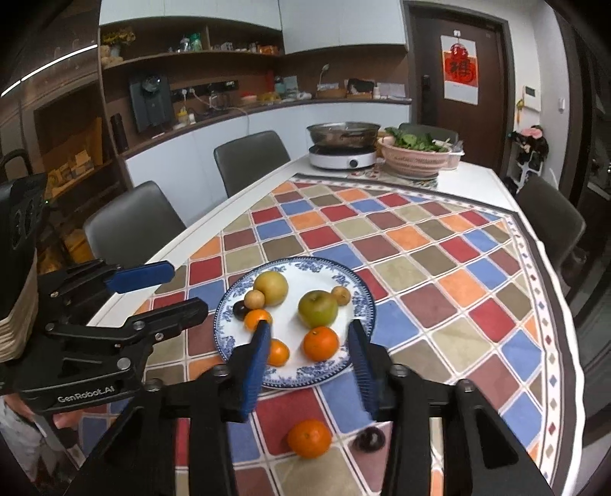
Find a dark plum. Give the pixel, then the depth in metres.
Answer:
[240,310], 0.300 metres

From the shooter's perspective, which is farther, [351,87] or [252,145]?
[351,87]

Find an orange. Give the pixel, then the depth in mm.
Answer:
[321,343], 240 mm

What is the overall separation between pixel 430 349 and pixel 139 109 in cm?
159.9

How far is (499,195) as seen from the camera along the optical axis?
22.39 inches

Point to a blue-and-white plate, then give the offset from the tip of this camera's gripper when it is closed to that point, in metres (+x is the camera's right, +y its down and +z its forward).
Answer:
(225, 343), offset (-0.106, 0.066, 0.144)

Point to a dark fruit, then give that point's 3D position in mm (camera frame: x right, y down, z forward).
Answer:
(369,439), at (54, 160, 165)

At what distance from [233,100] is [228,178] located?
1.145 metres

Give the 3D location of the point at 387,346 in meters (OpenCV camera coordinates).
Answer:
(0.094, 0.101, 0.261)

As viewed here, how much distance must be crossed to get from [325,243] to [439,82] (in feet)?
7.095

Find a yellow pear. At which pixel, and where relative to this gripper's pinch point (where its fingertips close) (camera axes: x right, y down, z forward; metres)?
[270,288], offset (-0.051, -0.003, 0.175)

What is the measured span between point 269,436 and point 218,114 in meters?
1.693

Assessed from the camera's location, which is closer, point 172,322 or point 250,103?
point 172,322

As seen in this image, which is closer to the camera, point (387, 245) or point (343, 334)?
point (343, 334)

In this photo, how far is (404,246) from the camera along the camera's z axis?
40.6cm

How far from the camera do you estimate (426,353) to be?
0.245m

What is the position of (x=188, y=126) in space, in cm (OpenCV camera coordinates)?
(-59.0, -67.1, 90.5)

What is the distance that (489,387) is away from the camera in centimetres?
18.8

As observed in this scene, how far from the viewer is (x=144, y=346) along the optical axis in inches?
3.50

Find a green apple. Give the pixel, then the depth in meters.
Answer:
[318,308], 0.267 meters

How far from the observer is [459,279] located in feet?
1.076

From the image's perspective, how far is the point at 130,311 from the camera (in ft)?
1.116

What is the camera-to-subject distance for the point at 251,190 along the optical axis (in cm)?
69.6
